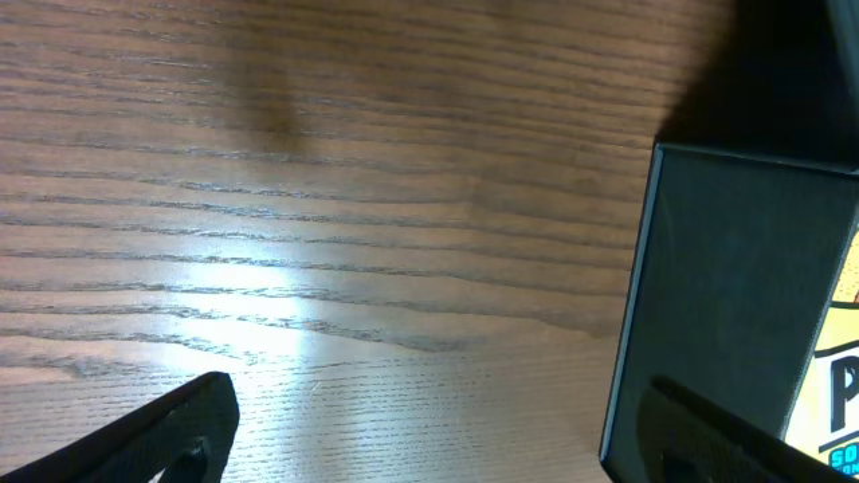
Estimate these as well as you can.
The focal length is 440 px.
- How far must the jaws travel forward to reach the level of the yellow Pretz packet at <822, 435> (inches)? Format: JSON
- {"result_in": 1.3}
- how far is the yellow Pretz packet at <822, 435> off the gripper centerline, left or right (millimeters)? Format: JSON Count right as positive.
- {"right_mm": 134}
